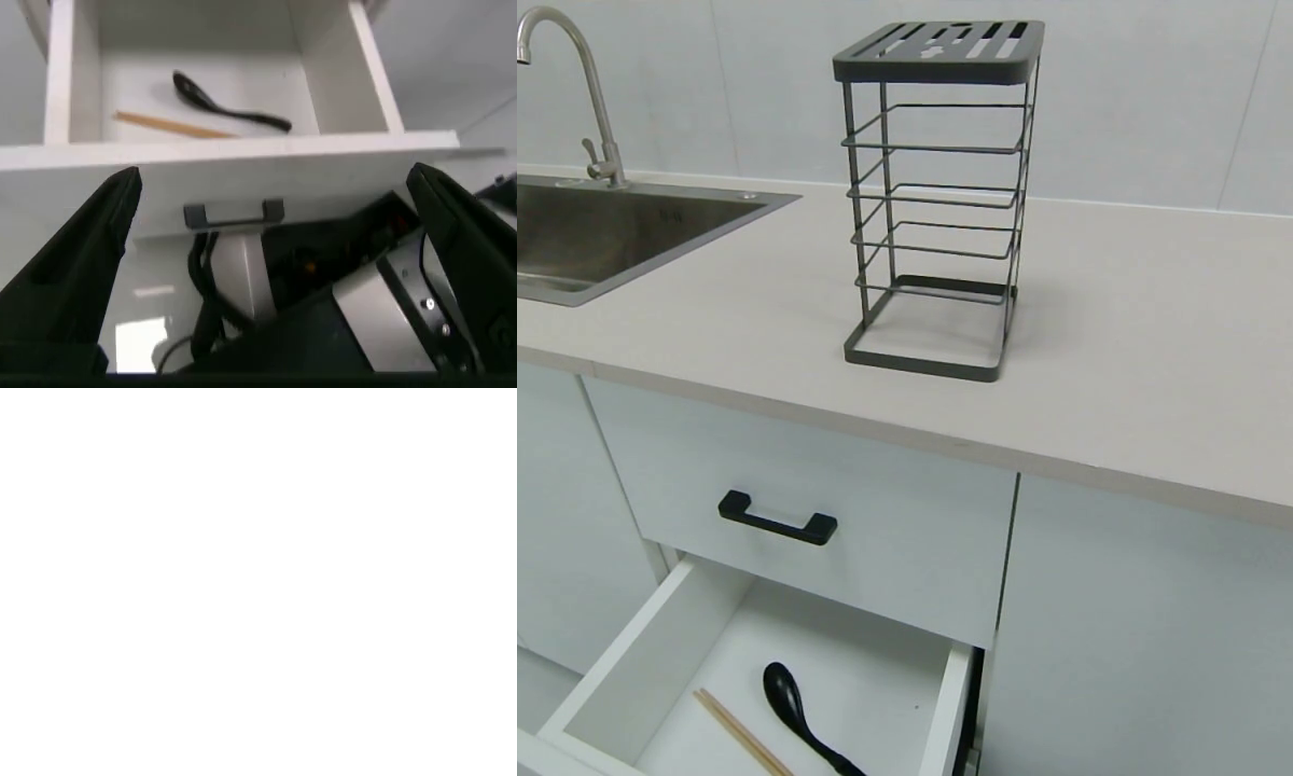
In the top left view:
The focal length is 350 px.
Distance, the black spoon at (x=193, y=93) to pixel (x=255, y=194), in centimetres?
18.2 cm
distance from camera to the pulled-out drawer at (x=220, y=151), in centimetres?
26.8 cm
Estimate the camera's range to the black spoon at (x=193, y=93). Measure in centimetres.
45.3 cm
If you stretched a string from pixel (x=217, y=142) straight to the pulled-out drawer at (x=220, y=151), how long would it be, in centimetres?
0.9 cm
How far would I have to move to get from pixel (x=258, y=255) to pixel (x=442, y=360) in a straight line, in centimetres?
32.4 cm
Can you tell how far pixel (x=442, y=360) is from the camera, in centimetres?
30.2 cm
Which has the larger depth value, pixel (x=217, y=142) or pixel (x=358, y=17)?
pixel (x=358, y=17)
